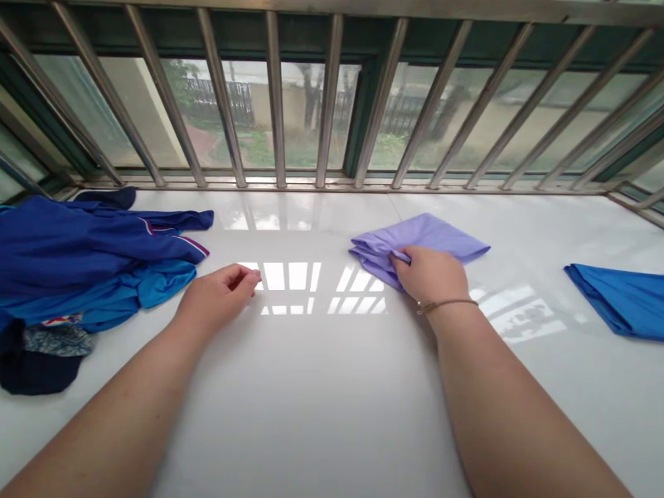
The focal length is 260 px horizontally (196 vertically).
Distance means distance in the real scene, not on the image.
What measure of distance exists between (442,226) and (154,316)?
553 millimetres

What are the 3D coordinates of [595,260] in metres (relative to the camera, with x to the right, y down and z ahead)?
(0.811, 0.043, 0.873)

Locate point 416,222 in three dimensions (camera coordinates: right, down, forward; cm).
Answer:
(17.3, -7.5, 54.9)

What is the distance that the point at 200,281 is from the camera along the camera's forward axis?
1.118 feet

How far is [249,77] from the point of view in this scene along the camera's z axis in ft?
17.10

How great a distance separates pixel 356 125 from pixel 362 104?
0.184 ft

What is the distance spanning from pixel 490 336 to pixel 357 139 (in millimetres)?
563

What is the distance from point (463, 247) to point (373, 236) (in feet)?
0.56

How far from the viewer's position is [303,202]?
707 mm

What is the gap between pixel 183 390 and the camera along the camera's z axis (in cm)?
28.7

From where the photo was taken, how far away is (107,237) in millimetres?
332

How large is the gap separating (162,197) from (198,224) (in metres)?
0.21

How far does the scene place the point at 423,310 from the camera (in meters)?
0.37

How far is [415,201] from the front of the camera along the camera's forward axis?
69.2 centimetres

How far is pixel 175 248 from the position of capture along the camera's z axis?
0.40m

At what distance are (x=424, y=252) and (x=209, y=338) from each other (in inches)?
13.38

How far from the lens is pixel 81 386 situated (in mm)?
308

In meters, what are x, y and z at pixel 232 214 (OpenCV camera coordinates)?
(-0.285, -0.130, 0.709)
